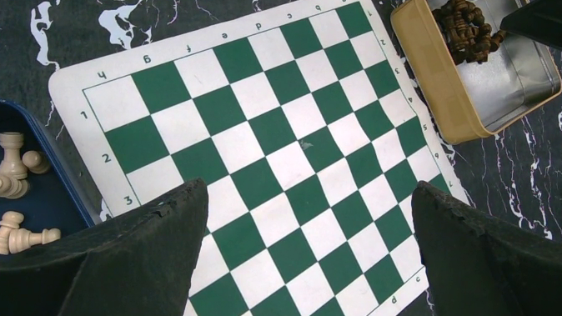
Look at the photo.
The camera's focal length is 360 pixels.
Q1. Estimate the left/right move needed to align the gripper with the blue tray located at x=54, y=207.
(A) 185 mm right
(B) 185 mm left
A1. B

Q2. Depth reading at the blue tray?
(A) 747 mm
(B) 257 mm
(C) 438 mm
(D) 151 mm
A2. B

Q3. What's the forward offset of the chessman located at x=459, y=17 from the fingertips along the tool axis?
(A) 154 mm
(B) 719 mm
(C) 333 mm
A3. C

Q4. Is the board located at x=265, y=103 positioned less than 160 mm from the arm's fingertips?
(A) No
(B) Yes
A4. A

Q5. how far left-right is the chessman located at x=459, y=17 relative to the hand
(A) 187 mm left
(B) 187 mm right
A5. B

